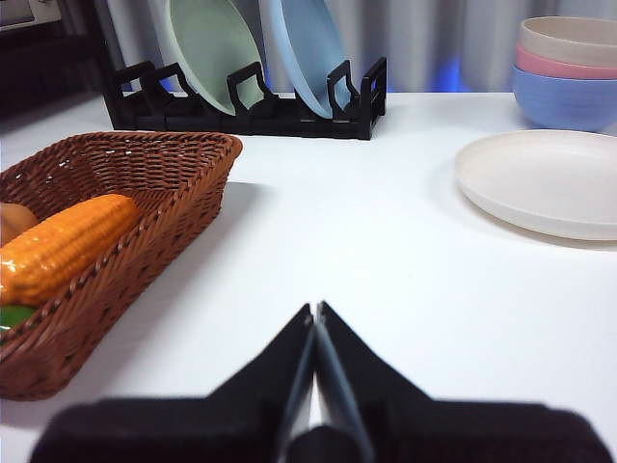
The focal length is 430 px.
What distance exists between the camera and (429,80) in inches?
29.16

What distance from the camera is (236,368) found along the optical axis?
26.0cm

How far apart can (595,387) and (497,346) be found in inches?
2.01

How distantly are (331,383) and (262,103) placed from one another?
2.015ft

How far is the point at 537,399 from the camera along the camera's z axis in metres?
0.23

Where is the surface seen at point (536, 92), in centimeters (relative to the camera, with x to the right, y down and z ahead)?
(24.9, -15.7, 49.5)

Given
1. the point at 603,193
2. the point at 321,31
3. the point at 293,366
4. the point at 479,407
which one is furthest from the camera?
the point at 321,31

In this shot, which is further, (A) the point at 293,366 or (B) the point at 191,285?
(B) the point at 191,285

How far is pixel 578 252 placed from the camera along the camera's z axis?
13.03 inches

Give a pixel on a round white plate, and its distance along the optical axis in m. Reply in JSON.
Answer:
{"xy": [540, 179], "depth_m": 0.425}

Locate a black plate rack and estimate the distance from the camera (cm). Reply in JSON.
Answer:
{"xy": [253, 108], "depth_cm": 64.2}

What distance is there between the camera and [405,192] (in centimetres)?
43.8

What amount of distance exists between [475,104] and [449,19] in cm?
14.4

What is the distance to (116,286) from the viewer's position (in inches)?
11.00

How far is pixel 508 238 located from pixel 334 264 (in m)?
0.14

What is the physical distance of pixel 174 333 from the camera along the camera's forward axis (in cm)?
28.9

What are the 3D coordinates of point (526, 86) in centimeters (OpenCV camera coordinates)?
(24.2, -16.6, 50.3)

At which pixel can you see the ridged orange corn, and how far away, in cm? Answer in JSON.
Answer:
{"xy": [61, 246], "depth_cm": 28.2}

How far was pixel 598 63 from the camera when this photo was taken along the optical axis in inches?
17.53

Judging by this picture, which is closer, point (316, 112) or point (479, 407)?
point (479, 407)
